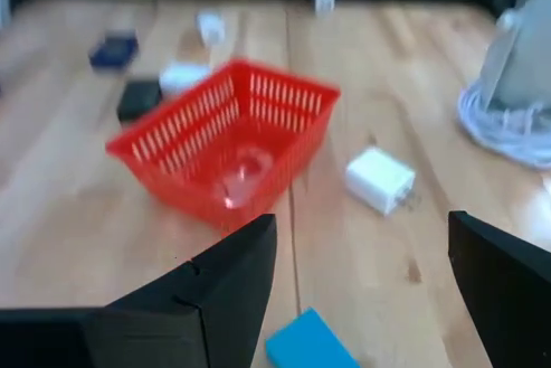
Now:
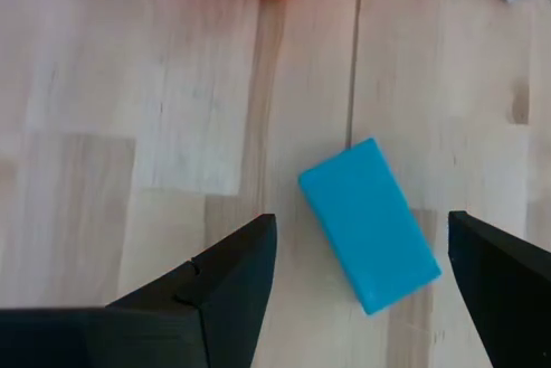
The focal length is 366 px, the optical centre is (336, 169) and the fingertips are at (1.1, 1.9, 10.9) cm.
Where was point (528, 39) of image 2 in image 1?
[403, 233]
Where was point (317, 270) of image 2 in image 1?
out of view
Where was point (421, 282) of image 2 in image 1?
out of view
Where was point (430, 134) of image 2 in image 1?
[356, 302]
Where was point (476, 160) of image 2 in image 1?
[394, 313]
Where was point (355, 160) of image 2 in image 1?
[304, 325]
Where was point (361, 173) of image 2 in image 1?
[307, 331]
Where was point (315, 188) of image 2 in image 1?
[277, 347]
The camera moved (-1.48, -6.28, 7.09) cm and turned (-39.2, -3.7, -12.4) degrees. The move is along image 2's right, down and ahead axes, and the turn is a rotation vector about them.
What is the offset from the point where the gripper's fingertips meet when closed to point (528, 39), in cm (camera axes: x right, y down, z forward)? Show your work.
Match in image 1: (403, 233)
Lens distortion: small
Corrected for the turn = (403, 233) rotated by (39.2, 3.7, 12.4) degrees = (451, -16)
Disparity in x = 451 - 528 = -77 px
Pixels from centre = 451 - 336 = 115 px
Depth = (focal length · move right - pixels from centre · move ahead) / disparity = (366 · (-1.48) - 115 · 7.09) / (-77) = (-541.68 - 815.35) / (-77) = -1357.03 / (-77) = 17.6 cm
Right of the camera ≈ 9.3 cm
Down from the camera ≈ -6.4 cm
From the fingertips = (right, down, depth) - fingertips = (9.3, -6.4, 17.6) - (1.1, 1.9, 10.9) = (8.2, -8.3, 6.7) cm
Is that point where the fingertips would close? no
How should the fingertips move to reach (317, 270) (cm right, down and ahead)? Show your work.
Match in image 1: out of view, so can't triangulate
Estimated depth ≈ 15.5 cm
Right of the camera = (x - centre x) · depth / focal length = (317 - 336) · 15.5 / 366 = -0.8 cm
Down from the camera = (y - centre y) · depth / focal length = (270 - 169) · 15.5 / 366 = 4.3 cm
From the fingertips = (right, down, depth) - fingertips = (-0.8, 4.3, 15.5) - (1.1, 1.9, 10.9) = (-1.9, 2.4, 4.6) cm
Is that point where the fingertips would close? no
